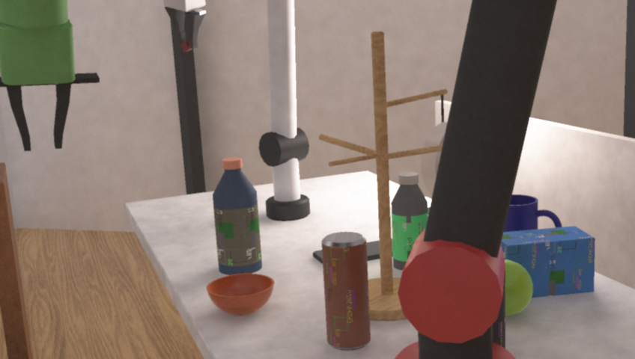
**Question:** For the can at pixel (346, 290) and the box at pixel (553, 259), which is farther from the camera?
1) the box 2) the can
**Answer:** 1

**Question:** For the bowl at pixel (240, 289) and the spot at (559, 28), which is farther from the camera?
1) the spot at (559, 28) 2) the bowl at pixel (240, 289)
**Answer:** 1

**Question:** For the spot at (352, 203) and the bottle at pixel (237, 221), which is farther from the camera?
1) the bottle at pixel (237, 221) 2) the spot at (352, 203)
**Answer:** 2

**Question:** For the spot at (279, 159) and the spot at (392, 319), which is farther from the camera?
1) the spot at (392, 319) 2) the spot at (279, 159)
**Answer:** 2

**Question:** For the spot at (211, 77) and the spot at (490, 315), which is farther from the camera?
1) the spot at (211, 77) 2) the spot at (490, 315)
**Answer:** 1

**Question:** How far away from the viewer does the spot at (251, 150) sit?
1) 24.3 feet 2) 7.8 feet 3) 13.8 feet 4) 4.5 feet
**Answer:** 3

**Question:** I want to know how far the bowl at pixel (240, 289) is from the bottle at pixel (237, 221).
1) 0.4 feet 2) 0.8 feet 3) 1.4 feet
**Answer:** 1

